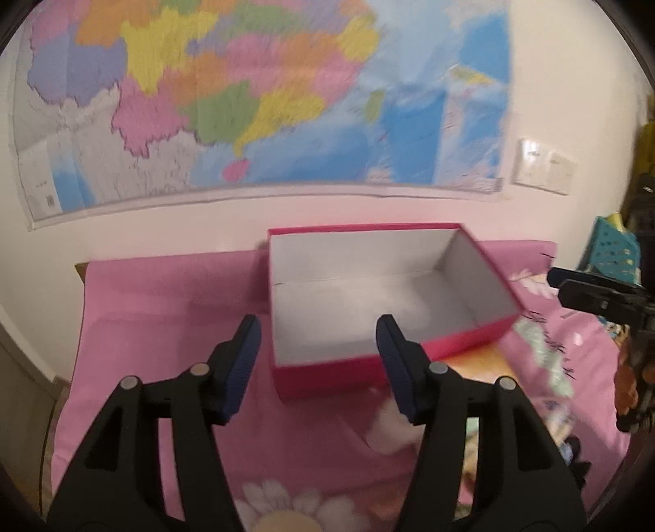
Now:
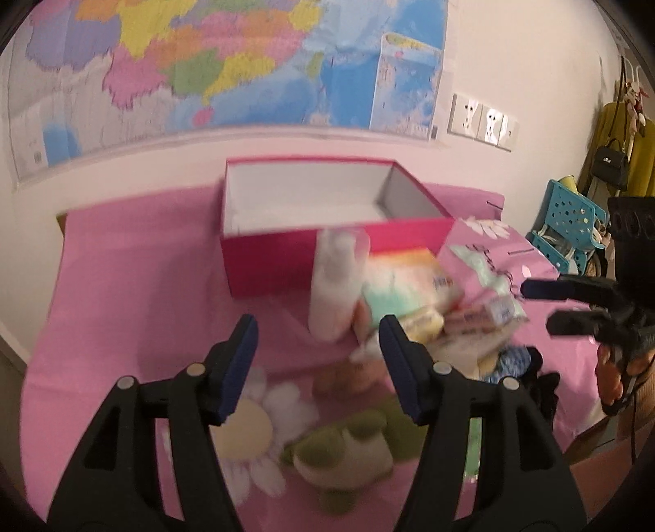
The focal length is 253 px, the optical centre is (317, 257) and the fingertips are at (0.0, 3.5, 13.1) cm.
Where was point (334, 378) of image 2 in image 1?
[396, 508]
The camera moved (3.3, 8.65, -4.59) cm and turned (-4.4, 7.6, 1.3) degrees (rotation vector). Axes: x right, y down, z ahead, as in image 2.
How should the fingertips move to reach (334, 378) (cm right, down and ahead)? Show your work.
In image 1: (396, 508)
Lens distortion: too large to triangulate
Estimated depth ≈ 17.5 cm
Right of the camera ≈ 1.3 cm
Down from the camera ≈ 9.2 cm
Offset = (right, down, depth) - fingertips = (1.3, 9.2, 17.5) - (0.0, 3.5, 13.1) = (1.3, 5.7, 4.4) cm
Would the fingertips close on that exact spot? no
